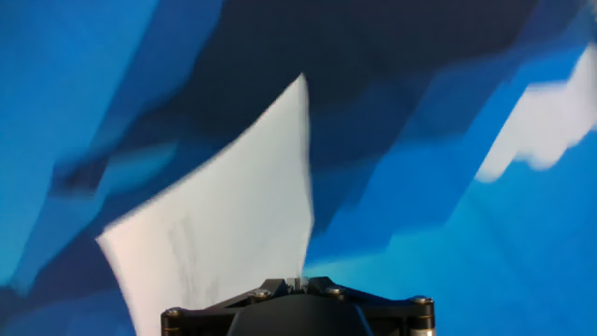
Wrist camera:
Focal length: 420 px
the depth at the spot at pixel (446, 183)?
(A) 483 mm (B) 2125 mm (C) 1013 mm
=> A
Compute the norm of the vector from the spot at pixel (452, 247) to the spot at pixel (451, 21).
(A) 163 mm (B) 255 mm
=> B
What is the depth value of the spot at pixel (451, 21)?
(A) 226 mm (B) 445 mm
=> B
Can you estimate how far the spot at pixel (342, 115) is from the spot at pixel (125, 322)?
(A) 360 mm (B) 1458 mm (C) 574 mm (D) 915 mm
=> A
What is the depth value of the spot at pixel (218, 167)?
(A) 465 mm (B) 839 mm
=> A
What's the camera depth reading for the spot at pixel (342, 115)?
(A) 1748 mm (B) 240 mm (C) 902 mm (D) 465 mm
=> D
